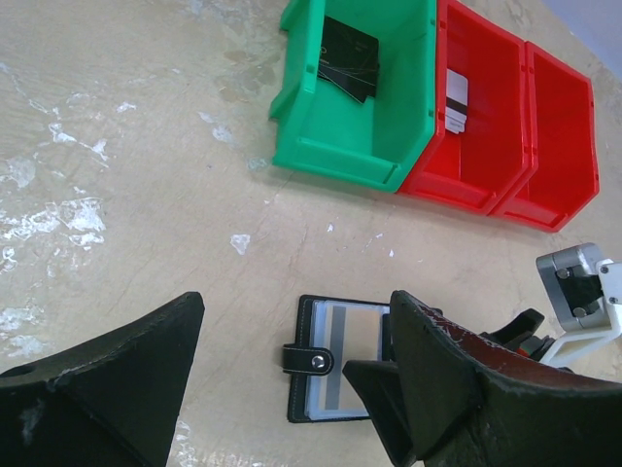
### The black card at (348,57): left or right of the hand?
Right.

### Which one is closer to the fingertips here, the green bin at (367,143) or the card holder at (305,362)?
The card holder.

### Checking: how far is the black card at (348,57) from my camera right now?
368 millimetres.

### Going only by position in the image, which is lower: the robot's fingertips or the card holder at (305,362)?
The card holder at (305,362).

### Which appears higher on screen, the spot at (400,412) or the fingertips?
The fingertips.

